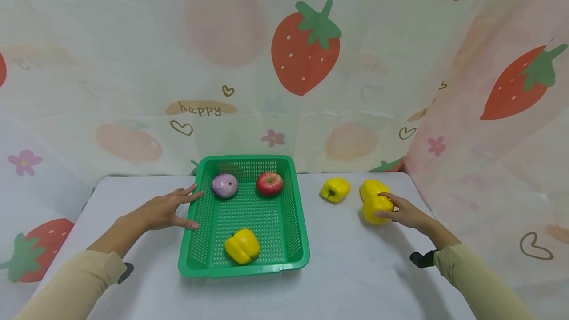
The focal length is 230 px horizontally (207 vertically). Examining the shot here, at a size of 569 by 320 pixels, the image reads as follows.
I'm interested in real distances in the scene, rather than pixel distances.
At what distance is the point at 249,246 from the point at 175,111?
0.386 m

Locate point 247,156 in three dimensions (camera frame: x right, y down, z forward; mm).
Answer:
(-121, -13, 684)

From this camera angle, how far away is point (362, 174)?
2.704 feet

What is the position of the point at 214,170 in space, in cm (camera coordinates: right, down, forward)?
(-21.5, 3.4, 67.4)

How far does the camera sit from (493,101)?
528 millimetres

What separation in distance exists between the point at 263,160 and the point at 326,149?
0.642 feet

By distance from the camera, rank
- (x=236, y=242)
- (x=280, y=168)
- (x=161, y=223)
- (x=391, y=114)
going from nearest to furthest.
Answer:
(x=161, y=223)
(x=236, y=242)
(x=391, y=114)
(x=280, y=168)

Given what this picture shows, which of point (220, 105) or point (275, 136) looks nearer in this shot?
point (220, 105)

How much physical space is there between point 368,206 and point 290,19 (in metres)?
0.524

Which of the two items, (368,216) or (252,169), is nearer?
(368,216)

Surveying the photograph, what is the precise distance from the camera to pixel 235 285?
0.519m

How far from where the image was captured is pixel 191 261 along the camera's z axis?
18.54 inches

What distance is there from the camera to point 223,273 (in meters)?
0.444

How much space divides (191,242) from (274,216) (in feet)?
0.770

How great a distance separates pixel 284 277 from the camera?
0.545 meters

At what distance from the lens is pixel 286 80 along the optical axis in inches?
19.74

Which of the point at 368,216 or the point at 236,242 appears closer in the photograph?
the point at 236,242

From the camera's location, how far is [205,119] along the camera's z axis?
21.73 inches

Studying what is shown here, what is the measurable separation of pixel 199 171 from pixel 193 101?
0.213 m

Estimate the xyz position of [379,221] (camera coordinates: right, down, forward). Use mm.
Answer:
(250, 185, 619)

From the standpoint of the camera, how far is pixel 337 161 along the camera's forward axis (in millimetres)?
758

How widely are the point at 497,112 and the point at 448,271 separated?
404mm

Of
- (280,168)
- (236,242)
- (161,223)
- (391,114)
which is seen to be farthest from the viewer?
(280,168)
